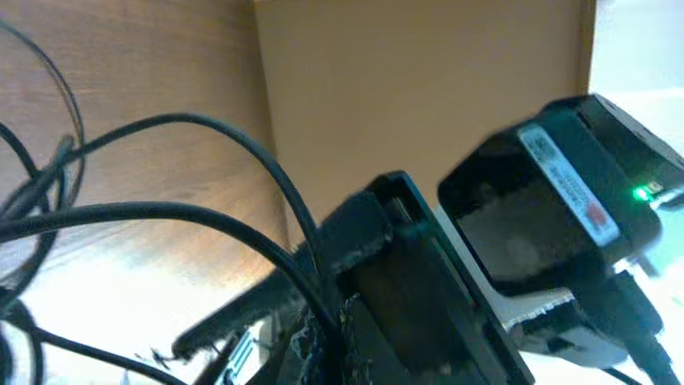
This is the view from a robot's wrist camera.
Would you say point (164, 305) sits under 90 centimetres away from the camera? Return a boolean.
True
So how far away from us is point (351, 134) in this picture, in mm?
952 millimetres
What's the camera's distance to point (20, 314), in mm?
336 millimetres
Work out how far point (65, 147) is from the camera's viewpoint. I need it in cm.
38.7 centimetres
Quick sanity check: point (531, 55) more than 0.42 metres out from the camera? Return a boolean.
True
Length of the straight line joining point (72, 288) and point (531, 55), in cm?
98.0 centimetres
